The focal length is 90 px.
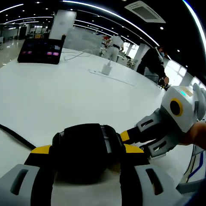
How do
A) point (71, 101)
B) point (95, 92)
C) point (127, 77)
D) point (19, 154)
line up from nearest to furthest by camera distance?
point (19, 154), point (71, 101), point (95, 92), point (127, 77)

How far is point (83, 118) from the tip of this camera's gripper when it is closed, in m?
0.095

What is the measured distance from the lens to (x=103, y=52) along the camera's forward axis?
283.6cm

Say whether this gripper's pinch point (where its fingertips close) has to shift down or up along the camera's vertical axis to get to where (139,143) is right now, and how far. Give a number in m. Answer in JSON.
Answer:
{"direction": "down", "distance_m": 0.045}

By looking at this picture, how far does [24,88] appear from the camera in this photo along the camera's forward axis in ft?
0.593

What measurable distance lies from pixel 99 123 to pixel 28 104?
0.569 feet

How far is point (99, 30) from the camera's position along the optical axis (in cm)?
482.7

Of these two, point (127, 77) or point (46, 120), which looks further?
point (127, 77)

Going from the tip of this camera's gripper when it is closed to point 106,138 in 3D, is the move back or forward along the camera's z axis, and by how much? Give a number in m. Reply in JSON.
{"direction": "back", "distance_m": 0.023}

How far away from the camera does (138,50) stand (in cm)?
495.7

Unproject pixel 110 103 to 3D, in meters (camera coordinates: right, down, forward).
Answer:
(0.024, 0.002, 0.291)

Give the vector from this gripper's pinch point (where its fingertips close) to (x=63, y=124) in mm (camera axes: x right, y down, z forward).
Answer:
(-66, -17, 51)

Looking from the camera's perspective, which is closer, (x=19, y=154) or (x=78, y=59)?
(x=19, y=154)

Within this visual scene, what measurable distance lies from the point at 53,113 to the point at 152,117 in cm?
20.5

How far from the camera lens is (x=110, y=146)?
3.38 inches

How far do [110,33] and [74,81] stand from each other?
6.564 metres

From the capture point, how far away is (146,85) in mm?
771

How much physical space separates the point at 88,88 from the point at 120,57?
310.9cm

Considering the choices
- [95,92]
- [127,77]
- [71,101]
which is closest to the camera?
[71,101]

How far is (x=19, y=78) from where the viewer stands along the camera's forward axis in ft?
0.650

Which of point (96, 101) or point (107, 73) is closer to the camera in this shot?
point (96, 101)

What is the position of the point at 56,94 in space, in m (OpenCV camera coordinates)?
(-0.125, -0.023, 0.219)

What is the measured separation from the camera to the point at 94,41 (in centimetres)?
90.4

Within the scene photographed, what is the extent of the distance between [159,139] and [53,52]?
0.513m

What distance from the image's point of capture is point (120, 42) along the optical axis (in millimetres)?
2231

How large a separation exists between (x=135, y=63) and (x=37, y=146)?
5732 mm

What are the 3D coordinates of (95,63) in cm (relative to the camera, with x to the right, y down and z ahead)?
(-4.5, -28.4, 61.3)
